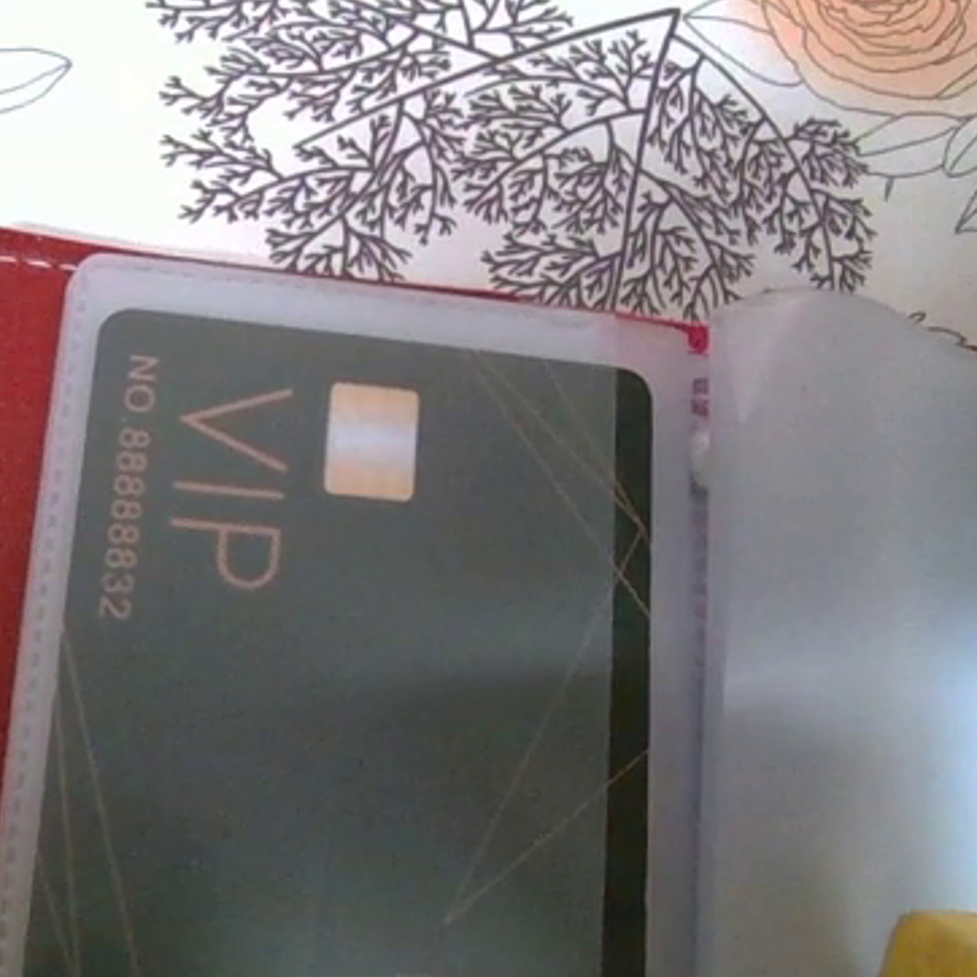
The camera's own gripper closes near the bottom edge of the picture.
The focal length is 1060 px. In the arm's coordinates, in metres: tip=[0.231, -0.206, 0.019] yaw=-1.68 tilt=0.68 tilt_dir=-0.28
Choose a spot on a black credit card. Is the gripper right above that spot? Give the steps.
Black credit card: at (338, 945)
Going straight down, the gripper lands at: (364, 966)
Error right in the image: about -0.003 m
Error up in the image: about 0.003 m
Image right, in the arm's axes = (cos(yaw), sin(yaw)) = (cos(-1.68), sin(-1.68)) = (-0.109, -0.994)
Image up, in the arm's axes = (-sin(yaw), cos(yaw)) = (0.994, -0.109)
Move = error right * image right + error up * image up = -0.003 * (-0.109, -0.994) + 0.003 * (0.994, -0.109) = (0.003, 0.003) m
Target = tip + move = (0.231, -0.206) + (0.003, 0.003) = (0.234, -0.203) m
Length of the move = sqrt(0.003^2 + 0.003^2) = 0.004 m
Lined up (within 0.02 m)? 0.004 < 0.02, so yes
